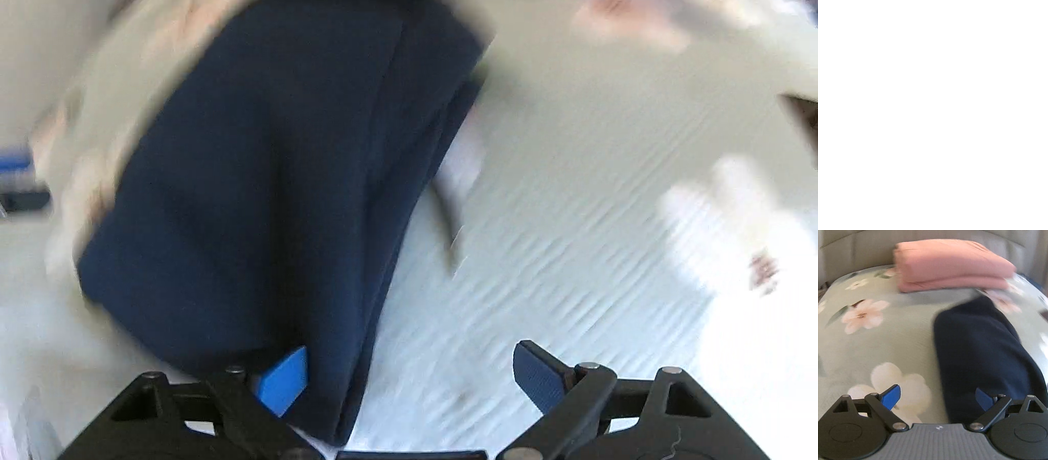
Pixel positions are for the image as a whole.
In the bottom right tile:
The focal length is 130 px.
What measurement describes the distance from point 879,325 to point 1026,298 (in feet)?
2.862

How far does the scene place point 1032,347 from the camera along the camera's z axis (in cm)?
39.2

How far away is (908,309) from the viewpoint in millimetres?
481

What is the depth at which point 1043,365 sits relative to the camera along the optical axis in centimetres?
33.9

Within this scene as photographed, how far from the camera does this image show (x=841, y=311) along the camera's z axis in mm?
479

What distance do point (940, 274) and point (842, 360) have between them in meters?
0.498

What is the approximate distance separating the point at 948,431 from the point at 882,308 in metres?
0.512

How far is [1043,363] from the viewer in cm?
34.4

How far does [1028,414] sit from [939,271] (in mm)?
582

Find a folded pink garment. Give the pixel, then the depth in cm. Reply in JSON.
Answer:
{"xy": [950, 265], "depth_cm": 50.7}

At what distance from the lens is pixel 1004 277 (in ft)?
2.054

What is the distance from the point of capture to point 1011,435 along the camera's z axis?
4.4cm

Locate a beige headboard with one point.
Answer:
(856,249)

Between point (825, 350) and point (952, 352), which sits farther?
point (825, 350)

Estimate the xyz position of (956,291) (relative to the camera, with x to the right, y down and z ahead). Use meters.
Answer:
(0.109, -0.258, 0.597)

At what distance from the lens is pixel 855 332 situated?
392 millimetres

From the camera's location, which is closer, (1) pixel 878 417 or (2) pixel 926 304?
(1) pixel 878 417

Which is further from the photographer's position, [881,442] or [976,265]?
[976,265]

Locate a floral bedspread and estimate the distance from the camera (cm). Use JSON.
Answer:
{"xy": [868, 339], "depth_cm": 37.1}

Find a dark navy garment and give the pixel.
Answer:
(984, 350)

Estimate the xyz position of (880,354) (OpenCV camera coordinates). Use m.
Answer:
(-0.142, 0.024, 0.337)
